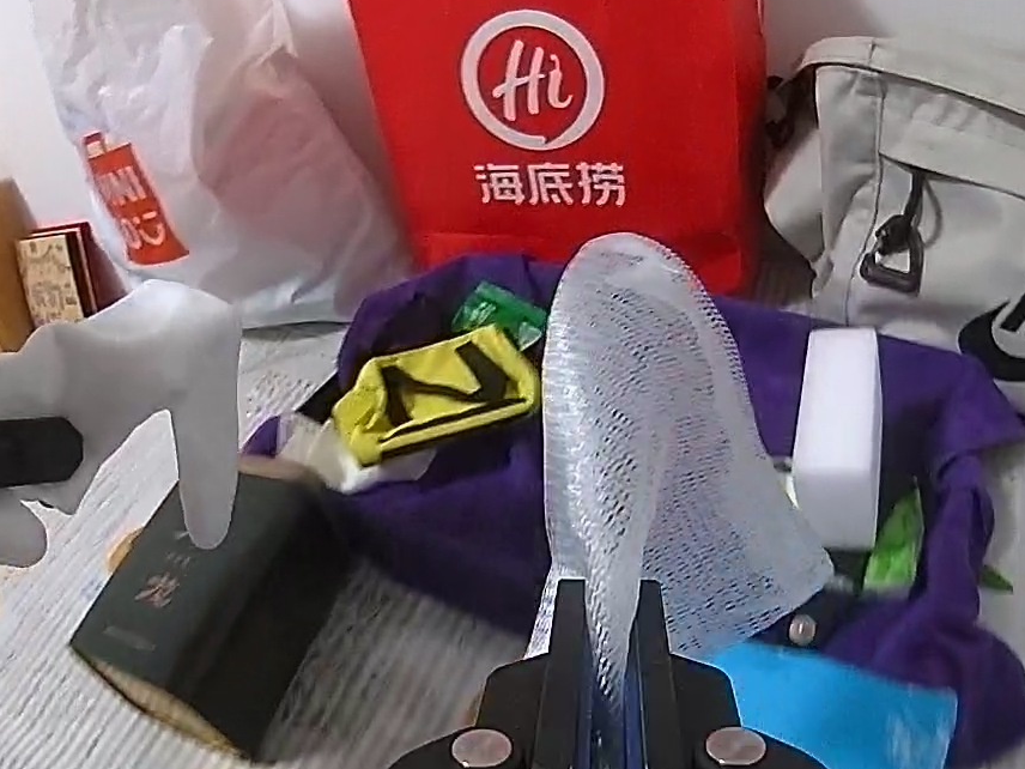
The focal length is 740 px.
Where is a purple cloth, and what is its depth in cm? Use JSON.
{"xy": [474, 488], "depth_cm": 35.8}
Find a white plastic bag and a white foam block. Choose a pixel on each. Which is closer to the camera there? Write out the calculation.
White plastic bag: pixel (229, 185), depth ~ 39.4 cm
White foam block: pixel (841, 406), depth ~ 27.1 cm
Compare the depths: 27.1 < 39.4
Closer: white foam block
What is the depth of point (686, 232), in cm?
41.9
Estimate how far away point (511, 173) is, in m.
0.42
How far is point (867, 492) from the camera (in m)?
0.26
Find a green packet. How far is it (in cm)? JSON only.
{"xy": [487, 304], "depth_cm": 44.2}
